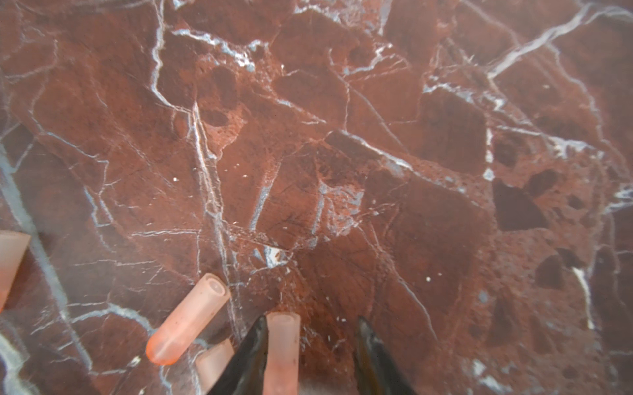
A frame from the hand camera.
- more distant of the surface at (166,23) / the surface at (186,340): the surface at (166,23)
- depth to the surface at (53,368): 106 millimeters
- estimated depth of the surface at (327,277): 112 millimeters
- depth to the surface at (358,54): 132 millimeters
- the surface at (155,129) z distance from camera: 125 millimeters
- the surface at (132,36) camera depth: 135 millimeters
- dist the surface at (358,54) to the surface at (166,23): 118 millimeters
